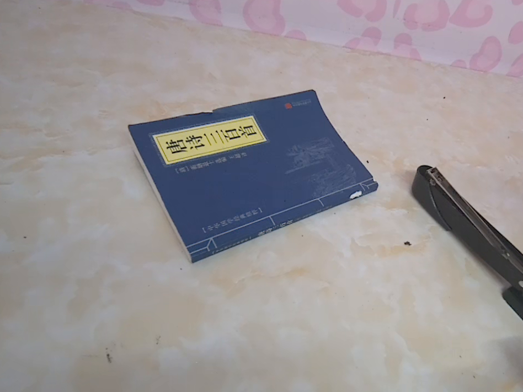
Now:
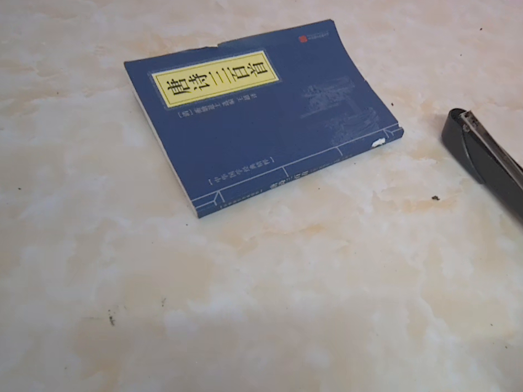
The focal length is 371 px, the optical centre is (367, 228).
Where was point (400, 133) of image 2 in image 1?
[375, 186]
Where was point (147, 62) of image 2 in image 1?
[148, 125]
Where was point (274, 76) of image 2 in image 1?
[262, 138]
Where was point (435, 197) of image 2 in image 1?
[407, 243]
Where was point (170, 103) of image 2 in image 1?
[168, 160]
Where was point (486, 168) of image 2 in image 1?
[451, 217]
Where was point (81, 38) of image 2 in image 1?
[86, 104]
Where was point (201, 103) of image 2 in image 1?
[196, 161]
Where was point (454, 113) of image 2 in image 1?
[422, 169]
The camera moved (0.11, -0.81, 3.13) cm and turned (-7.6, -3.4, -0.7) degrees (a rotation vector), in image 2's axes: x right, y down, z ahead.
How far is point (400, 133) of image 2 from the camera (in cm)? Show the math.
Same point in image 1: (375, 186)
Lens distortion: small, but non-square pixels can throw off triangulation
Estimated depth ≈ 32.9 cm
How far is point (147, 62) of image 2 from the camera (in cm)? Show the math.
Same point in image 1: (148, 125)
Lens distortion: small, but non-square pixels can throw off triangulation
Estimated depth ≈ 28.2 cm
